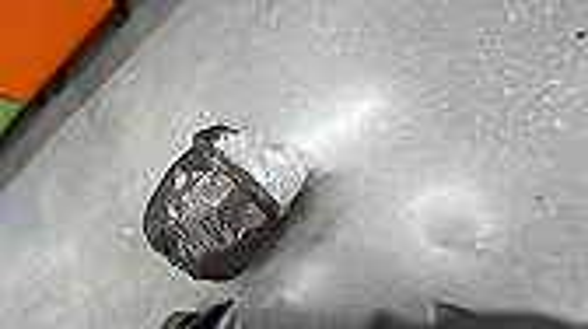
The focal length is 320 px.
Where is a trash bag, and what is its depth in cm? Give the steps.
Pixel: (204, 215)
Edge pixels: (179, 264), (262, 138)
Size in pixels = sqrt((262 - 179)^2 + (264 - 138)^2) = 151 px
True size ≈ 29.2 cm
Depth = focal length * true size / size in pixels = 320 * 29.2 / 151 = 61.9 cm
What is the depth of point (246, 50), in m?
0.885
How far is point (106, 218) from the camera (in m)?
1.053
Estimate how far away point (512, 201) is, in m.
0.553
